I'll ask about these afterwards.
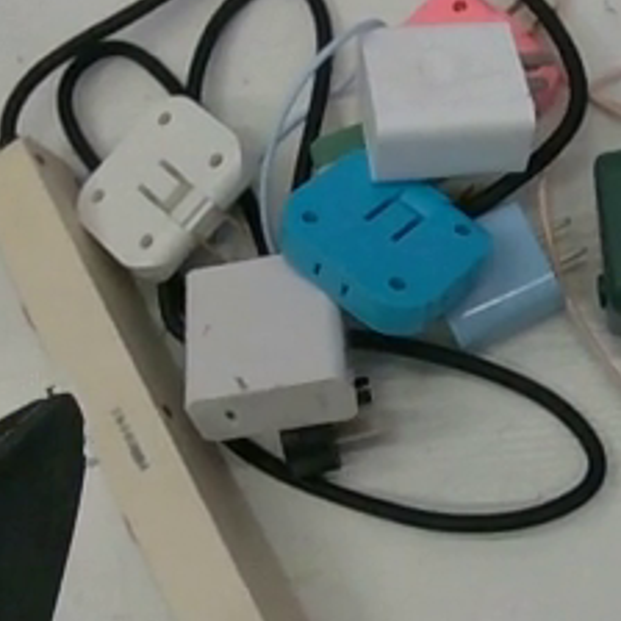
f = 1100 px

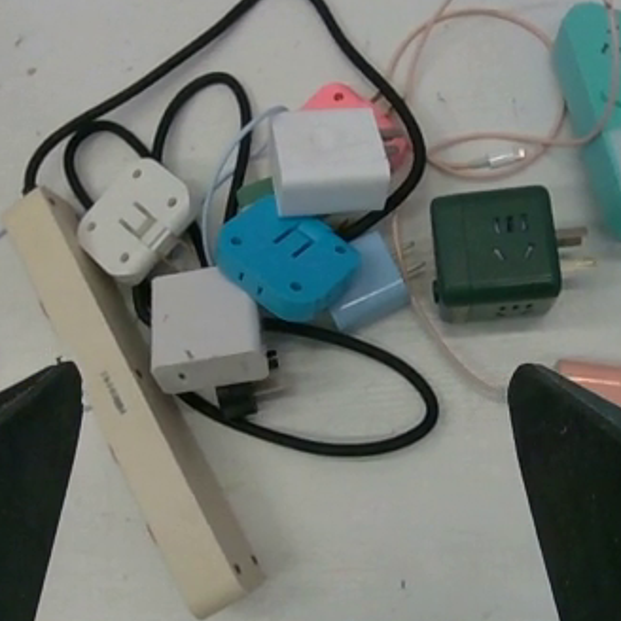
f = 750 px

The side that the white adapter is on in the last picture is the left.
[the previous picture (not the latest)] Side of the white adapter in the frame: left.
